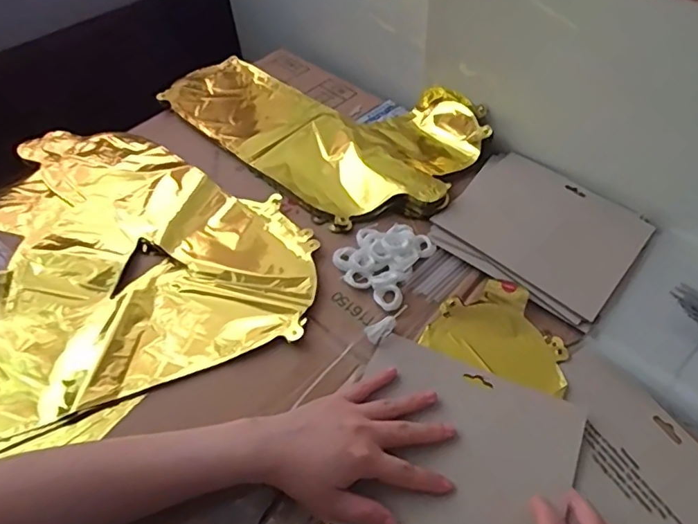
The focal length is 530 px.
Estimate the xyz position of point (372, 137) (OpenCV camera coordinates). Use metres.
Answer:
(0.032, -0.162, 0.680)

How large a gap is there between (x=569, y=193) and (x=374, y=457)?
389 millimetres

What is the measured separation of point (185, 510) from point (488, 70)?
662 millimetres

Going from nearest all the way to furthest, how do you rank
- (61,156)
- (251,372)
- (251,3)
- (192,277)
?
(251,372)
(192,277)
(61,156)
(251,3)

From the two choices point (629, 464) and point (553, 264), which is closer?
point (629, 464)

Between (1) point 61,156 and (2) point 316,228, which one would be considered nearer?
(2) point 316,228

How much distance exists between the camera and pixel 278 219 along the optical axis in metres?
0.61

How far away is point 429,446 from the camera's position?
44.8cm

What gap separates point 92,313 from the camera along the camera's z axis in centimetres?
54.9

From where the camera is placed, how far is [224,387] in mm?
505

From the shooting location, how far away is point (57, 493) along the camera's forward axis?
1.267ft

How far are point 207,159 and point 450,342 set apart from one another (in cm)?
39.2

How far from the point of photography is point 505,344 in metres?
0.50

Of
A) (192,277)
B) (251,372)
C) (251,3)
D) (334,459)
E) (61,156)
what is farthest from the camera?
(251,3)

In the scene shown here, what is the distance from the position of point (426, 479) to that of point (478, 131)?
413 millimetres

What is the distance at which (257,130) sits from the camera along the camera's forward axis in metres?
0.71

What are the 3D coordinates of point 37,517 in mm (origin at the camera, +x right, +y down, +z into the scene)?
(-194, 160, 380)

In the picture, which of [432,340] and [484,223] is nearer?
[432,340]

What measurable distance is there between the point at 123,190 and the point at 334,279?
27.5 centimetres

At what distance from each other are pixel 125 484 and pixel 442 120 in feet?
1.75

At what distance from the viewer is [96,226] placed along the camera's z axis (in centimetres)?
61.1

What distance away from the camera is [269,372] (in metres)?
0.51

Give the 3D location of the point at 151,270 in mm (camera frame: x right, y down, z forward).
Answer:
(-199, 7, 578)
